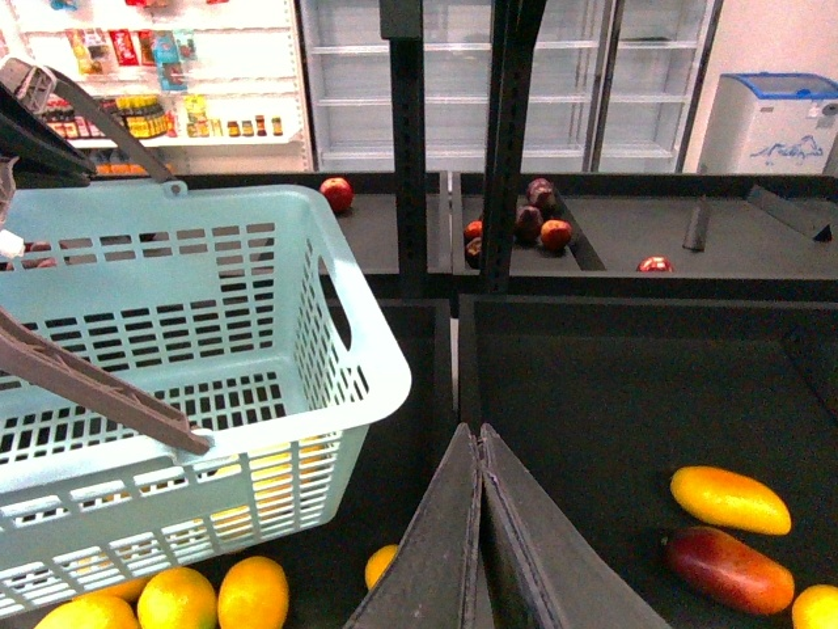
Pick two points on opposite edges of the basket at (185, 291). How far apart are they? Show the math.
Real span ≈ 29.0 cm
Edges: (204, 191), (204, 557)
Span in pixels = 557 - 191 = 366 px
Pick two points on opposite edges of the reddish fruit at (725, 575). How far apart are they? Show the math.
Real span ≈ 6.1 cm
Edges: (713, 598), (744, 544)
Span in pixels = √((744 - 713)² + (598 - 544)²) = 62 px
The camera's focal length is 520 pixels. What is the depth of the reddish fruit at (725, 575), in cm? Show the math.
Depth = focal length × real span / span in pixels = 520 × 6.1 / 62 = 51.2 cm
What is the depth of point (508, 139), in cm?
76.2
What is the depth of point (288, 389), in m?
0.529
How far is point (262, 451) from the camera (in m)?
0.263
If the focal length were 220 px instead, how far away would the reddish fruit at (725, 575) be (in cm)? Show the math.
Depth = focal length × real span / span in pixels = 220 × 6.1 / 62 = 21.6 cm
